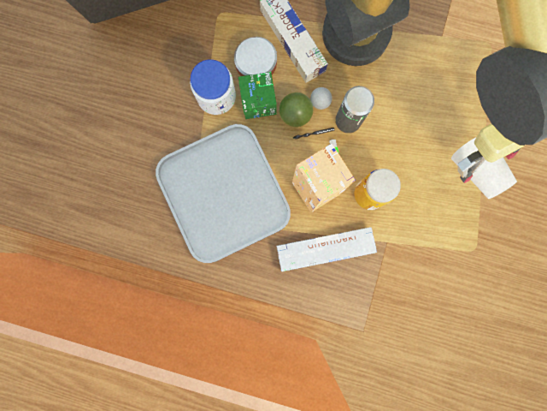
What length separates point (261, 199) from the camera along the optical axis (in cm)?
96.3

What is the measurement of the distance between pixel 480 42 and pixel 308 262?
574mm

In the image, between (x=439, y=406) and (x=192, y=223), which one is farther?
(x=439, y=406)

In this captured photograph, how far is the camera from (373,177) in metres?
0.841

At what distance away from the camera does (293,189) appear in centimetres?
96.8

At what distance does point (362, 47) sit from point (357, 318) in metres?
0.530

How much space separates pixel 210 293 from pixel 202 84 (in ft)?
3.164

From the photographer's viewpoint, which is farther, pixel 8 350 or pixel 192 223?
pixel 8 350

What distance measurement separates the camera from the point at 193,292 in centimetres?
169.0

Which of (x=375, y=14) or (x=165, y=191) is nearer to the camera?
(x=375, y=14)

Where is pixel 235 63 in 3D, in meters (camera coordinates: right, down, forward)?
(-0.075, -0.279, 0.962)

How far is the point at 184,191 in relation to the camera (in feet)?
3.166

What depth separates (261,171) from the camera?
38.14 inches

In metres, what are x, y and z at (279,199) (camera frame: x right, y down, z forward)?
(0.011, -0.013, 0.963)

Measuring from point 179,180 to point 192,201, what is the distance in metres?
0.051

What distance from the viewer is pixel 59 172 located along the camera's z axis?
0.973 m

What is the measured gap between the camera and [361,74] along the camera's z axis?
99.2 centimetres
